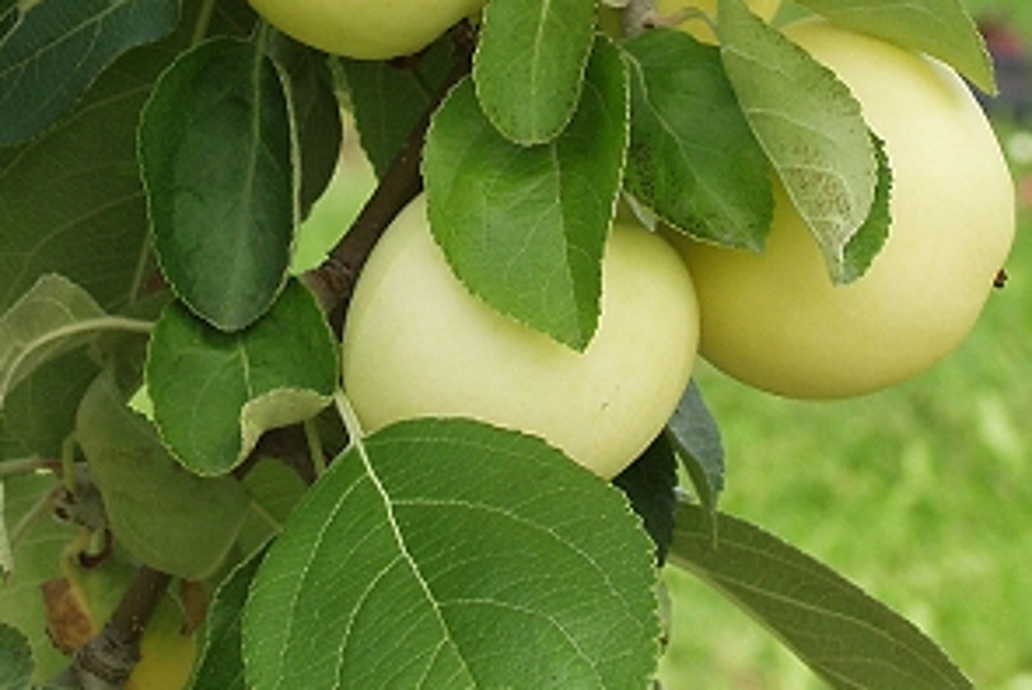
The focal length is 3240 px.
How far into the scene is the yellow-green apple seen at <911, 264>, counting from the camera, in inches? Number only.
25.1

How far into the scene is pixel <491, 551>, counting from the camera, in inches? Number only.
23.3

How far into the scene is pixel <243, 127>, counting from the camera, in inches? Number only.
25.3

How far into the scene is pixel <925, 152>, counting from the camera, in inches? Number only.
25.2

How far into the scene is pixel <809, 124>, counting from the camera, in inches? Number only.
23.7

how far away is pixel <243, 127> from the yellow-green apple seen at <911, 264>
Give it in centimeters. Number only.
13.4

